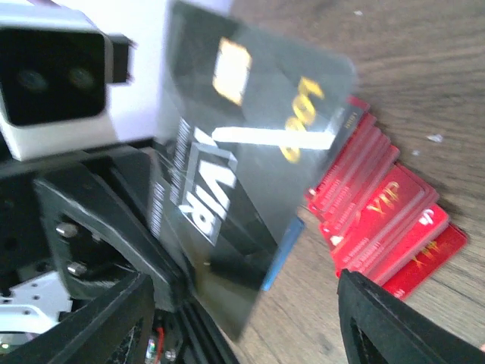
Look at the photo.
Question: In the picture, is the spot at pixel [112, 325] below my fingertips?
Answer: Yes.

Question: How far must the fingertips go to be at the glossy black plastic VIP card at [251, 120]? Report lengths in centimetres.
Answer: 5.6 centimeters.

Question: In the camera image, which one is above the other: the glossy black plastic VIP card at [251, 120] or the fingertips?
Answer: The glossy black plastic VIP card at [251, 120].

